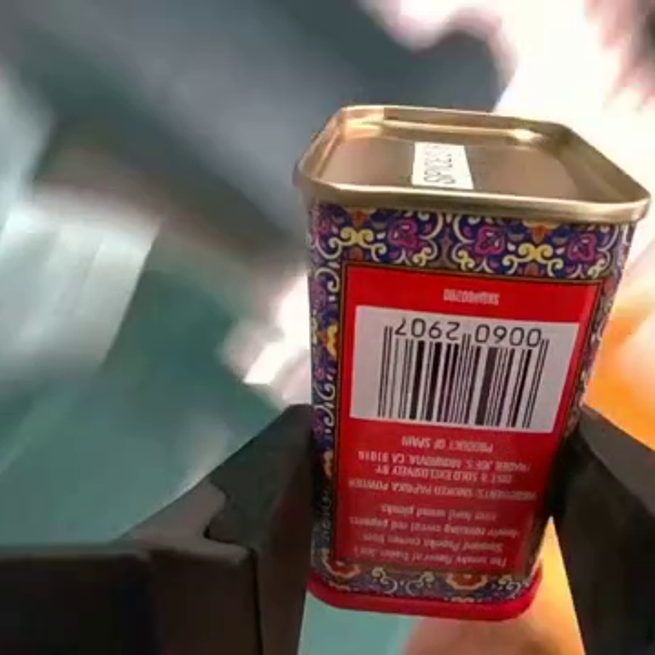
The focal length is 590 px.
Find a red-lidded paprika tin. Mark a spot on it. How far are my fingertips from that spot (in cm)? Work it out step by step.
Where the fingertips would meet: at (427, 435), depth ≈ 11.0 cm
Red-lidded paprika tin: at (475, 211), depth ≈ 7.1 cm
Forward = object depth - fingertip depth = 7.1 - 11.0 = -3.9 cm
Right of the fingertips ≈ 0.2 cm
Down from the fingertips ≈ -3.4 cm
Straight-line distance = sqrt(forward^2 + right^2 + down^2) = sqrt((-3.9)^2 + 0.2^2 + (-3.4)^2) = 5.2 cm
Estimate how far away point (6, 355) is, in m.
0.195
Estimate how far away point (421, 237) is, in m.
0.073
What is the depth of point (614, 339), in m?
0.359
